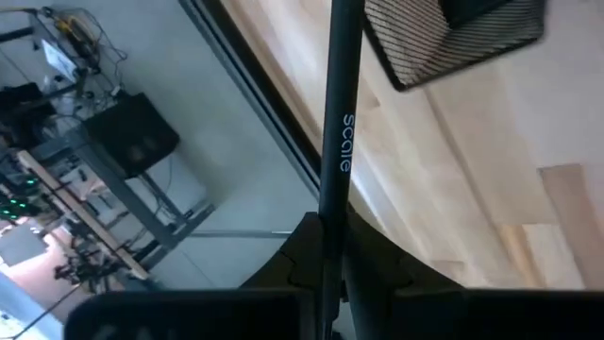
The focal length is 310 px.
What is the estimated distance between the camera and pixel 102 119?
7.107 feet

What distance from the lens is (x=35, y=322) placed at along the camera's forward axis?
2.770 meters

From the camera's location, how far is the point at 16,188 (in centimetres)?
236.6

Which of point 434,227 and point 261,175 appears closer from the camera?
point 434,227

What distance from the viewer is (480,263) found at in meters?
0.301

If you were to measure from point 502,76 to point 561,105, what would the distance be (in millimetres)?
37

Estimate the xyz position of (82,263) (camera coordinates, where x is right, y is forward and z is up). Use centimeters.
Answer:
(-204.4, 278.4, -83.5)

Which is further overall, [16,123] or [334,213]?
[16,123]

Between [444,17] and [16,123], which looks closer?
[444,17]

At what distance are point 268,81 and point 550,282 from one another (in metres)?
0.321

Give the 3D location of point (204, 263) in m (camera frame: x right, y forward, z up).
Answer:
(-1.418, 4.311, -1.270)

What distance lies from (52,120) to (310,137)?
11.415 ft

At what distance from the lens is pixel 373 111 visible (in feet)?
0.874

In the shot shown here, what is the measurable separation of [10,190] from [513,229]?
326.5 cm

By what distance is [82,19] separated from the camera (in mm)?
2210

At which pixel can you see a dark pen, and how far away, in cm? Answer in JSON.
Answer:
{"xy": [338, 132], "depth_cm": 8.9}

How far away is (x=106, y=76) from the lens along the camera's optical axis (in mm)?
2560

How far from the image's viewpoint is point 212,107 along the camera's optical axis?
2016 mm
